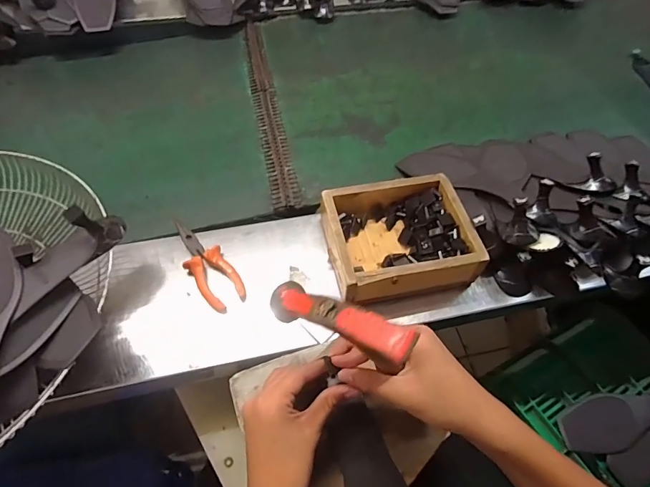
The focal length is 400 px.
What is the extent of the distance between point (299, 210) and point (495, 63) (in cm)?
54.2

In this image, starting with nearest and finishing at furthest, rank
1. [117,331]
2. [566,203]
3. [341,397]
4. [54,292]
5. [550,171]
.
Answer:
[341,397]
[54,292]
[117,331]
[566,203]
[550,171]

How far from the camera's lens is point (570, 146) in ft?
2.238

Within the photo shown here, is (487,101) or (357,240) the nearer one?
(357,240)

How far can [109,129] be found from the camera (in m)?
0.738

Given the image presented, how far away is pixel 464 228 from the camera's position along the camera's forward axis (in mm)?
519

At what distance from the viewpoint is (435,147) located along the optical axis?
2.278 feet

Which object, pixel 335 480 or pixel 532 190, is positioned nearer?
pixel 335 480

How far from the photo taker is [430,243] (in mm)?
522

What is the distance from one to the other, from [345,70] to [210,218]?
1.449 ft

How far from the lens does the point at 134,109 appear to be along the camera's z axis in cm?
78.4

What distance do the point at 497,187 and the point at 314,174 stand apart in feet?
0.919

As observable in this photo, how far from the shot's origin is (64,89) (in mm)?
826

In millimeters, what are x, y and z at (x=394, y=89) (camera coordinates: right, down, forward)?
(137, -305, 795)

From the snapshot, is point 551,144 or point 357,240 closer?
point 357,240

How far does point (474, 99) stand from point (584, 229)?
0.368 metres

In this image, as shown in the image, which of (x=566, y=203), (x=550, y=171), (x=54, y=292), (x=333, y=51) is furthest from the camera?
(x=333, y=51)

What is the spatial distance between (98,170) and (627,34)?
113.3 centimetres

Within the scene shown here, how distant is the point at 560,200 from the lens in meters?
0.563

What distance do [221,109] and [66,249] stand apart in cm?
42.0

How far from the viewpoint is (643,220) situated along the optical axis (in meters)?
0.534

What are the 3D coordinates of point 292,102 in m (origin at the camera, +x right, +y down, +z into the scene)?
(-0.062, -0.271, 0.771)

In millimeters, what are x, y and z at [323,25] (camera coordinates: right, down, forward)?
(-2, -500, 922)
